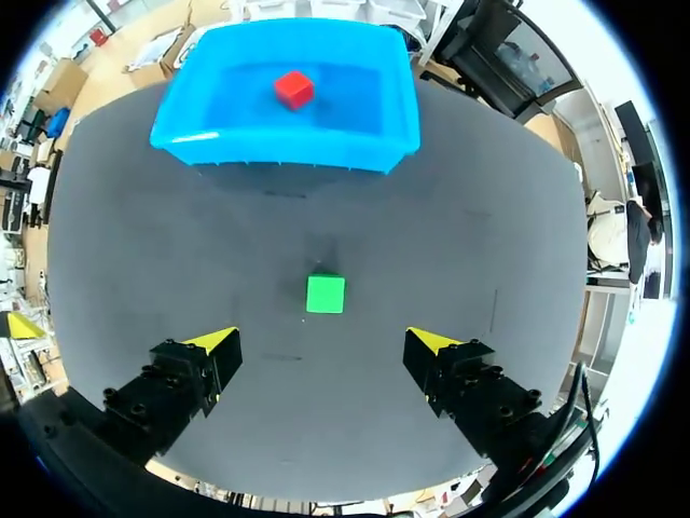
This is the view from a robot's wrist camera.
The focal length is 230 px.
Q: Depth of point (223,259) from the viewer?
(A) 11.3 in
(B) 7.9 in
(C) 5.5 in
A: B
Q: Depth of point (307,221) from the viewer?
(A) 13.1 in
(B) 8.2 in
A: B
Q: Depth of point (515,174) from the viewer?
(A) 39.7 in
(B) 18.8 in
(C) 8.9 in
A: C
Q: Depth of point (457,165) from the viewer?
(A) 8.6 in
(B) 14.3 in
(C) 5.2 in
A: A
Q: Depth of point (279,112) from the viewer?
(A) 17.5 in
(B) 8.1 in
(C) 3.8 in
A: B
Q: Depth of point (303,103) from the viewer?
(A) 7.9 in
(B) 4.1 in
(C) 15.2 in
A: A
